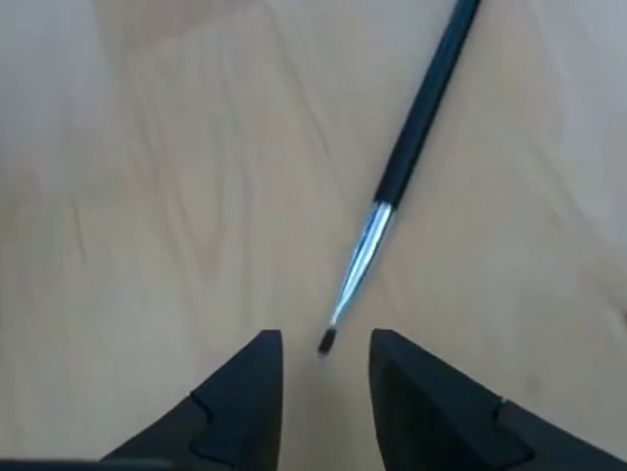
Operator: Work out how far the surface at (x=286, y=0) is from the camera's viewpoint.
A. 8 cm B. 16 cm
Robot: B. 16 cm
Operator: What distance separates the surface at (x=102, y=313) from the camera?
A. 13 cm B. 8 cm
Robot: A. 13 cm
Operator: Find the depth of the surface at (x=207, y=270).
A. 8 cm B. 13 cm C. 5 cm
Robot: B. 13 cm
